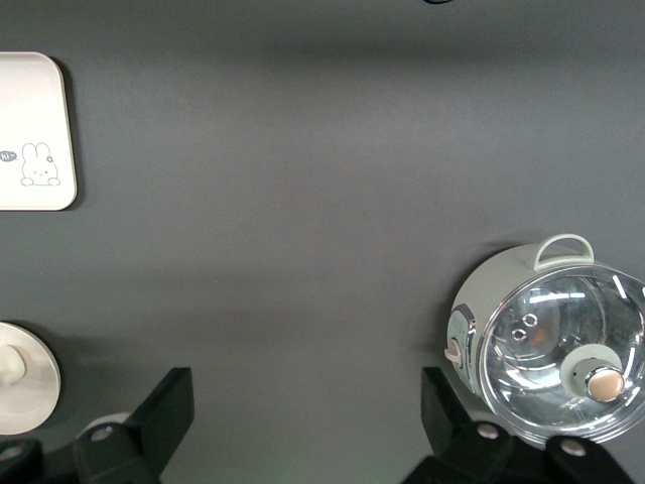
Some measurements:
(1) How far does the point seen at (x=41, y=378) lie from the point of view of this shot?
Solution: around 631 millimeters
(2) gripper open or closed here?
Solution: It's open, with a wide gap between the two black fingers.
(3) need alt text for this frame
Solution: Wrist-camera view of a grey surface with kitchen items around the edges and black gripper fingers at the bottom.
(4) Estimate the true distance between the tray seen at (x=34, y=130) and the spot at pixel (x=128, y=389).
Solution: around 428 millimeters
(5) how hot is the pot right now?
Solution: can't tell from a photo
